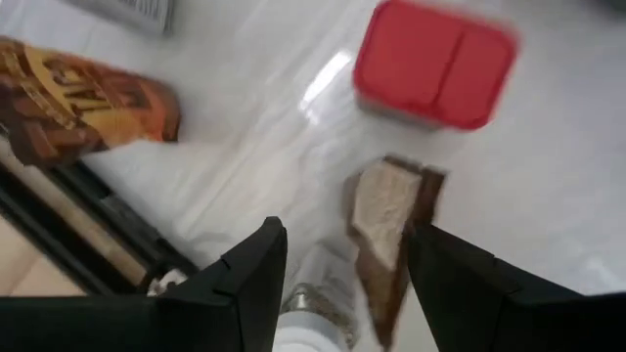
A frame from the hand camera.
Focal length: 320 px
Question: If a robot asked for the rightmost of the brown packet at <115, 113> and the white lid at <307, 333> picked the brown packet at <115, 113>, did it make a mistake?
Answer: yes

Question: If you numbered the brown packet at <115, 113> and the white lid at <307, 333> from left to right, which would get number 1: the brown packet at <115, 113> or the white lid at <307, 333>?
Answer: the brown packet

Question: Does a band rising from the image's bottom edge touch the brown packet at <115, 113> before it touches the white lid at <307, 333>?
Answer: no

